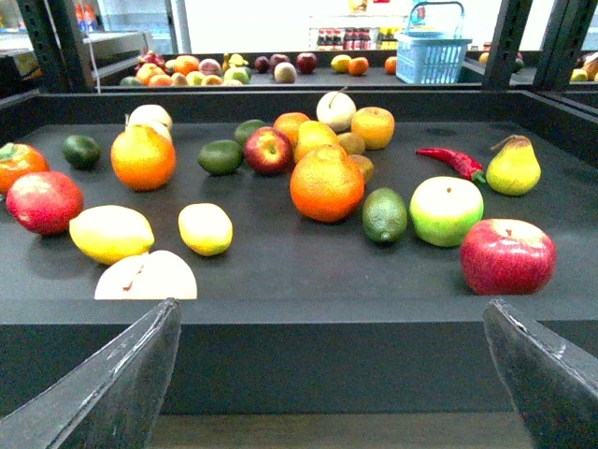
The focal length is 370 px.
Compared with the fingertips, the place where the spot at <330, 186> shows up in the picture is higher.
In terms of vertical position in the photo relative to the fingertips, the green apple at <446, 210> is further up.
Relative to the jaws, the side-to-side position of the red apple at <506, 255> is 177 mm right.
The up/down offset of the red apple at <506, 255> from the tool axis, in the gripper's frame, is 117 mm down.
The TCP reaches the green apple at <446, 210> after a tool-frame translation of 164 mm right, 130 mm down and 313 mm forward.
